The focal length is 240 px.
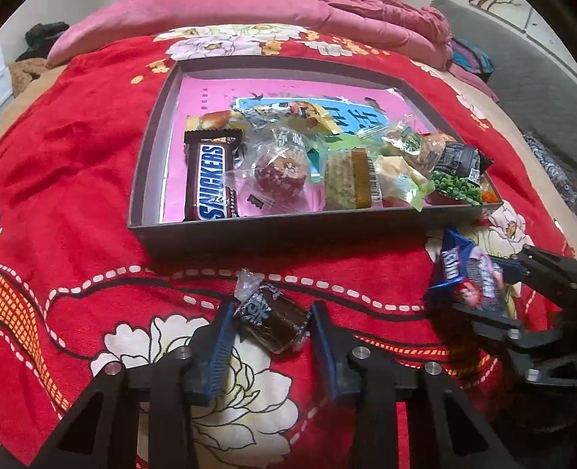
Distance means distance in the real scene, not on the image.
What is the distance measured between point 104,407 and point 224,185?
0.389 feet

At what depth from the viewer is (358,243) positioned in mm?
146

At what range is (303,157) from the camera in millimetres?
136

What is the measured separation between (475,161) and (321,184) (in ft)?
0.47

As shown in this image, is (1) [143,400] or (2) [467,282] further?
(2) [467,282]

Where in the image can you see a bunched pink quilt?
(358,10)

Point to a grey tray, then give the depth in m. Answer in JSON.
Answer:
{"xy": [217, 236], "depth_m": 0.111}

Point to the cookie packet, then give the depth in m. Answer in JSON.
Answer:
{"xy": [466, 279], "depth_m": 0.111}

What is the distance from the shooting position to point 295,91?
235mm

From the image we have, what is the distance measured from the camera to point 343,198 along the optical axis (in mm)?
136

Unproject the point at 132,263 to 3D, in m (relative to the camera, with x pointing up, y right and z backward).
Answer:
(-0.015, -0.081, -0.108)

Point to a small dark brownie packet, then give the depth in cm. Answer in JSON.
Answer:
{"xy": [274, 321], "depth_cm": 10.1}

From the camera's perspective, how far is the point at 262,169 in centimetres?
13.1

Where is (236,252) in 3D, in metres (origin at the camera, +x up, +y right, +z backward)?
(-0.010, -0.028, -0.127)

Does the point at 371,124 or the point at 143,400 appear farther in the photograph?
the point at 371,124

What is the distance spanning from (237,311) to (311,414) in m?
0.06

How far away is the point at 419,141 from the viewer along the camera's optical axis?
17.2cm

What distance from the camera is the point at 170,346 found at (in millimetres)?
96

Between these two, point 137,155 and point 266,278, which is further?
point 137,155

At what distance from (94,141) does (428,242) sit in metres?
0.29

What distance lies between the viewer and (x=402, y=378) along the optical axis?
6.6 centimetres
